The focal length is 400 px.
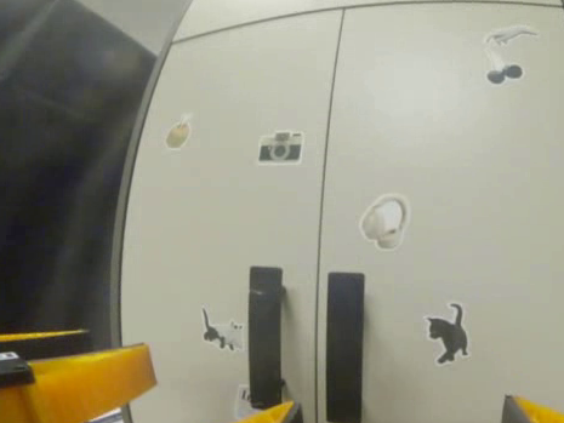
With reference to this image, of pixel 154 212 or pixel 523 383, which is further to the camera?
pixel 154 212

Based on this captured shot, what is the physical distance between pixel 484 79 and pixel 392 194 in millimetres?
162

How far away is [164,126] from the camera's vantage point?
47.4cm

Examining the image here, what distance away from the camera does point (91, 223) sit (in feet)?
3.245

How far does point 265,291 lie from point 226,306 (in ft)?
0.233

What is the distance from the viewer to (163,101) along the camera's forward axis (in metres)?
0.489

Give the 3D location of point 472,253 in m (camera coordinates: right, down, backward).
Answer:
(0.156, 0.039, -0.290)

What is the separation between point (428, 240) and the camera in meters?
0.309

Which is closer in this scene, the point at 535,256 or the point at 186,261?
the point at 535,256

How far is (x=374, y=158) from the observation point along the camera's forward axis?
0.349 meters

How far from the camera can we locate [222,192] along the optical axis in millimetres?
414

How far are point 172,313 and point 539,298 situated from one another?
1.210 ft

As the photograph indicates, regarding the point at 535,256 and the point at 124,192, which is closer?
the point at 535,256

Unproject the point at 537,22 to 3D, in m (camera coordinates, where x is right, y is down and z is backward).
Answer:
(0.253, -0.248, -0.307)

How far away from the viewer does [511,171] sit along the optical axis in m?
0.289

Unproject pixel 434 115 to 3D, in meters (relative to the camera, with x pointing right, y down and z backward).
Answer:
(0.137, -0.105, -0.333)

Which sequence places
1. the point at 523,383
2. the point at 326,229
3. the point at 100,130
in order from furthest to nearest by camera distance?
the point at 100,130 > the point at 326,229 > the point at 523,383

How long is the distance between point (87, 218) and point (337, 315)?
35.59 inches

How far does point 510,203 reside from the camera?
0.284m

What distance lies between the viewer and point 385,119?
354mm

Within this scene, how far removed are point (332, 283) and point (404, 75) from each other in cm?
24.2

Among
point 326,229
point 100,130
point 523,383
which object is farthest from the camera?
point 100,130

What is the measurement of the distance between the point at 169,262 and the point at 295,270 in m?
0.156
